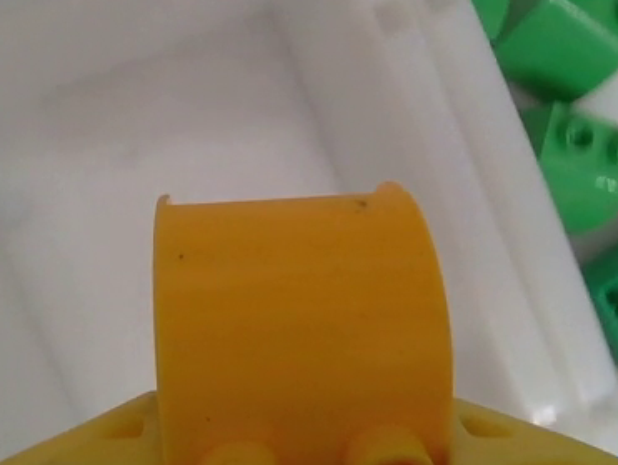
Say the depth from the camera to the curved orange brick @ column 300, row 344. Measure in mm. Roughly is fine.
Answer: ~69 millimetres.
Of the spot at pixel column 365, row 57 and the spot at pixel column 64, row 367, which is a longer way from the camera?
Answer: The spot at pixel column 64, row 367.
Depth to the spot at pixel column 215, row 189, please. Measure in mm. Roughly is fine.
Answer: ~193 millimetres.
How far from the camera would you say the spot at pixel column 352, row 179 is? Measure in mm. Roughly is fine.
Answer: ~183 millimetres.
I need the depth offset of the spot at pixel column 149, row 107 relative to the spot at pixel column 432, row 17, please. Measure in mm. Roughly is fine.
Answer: ~66 millimetres.
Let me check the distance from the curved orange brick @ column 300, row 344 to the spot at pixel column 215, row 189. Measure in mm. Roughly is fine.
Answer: ~129 millimetres.
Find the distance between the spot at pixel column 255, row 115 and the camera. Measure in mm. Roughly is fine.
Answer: ~192 millimetres.
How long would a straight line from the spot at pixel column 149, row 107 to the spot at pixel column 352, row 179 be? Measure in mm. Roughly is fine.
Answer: ~62 millimetres.
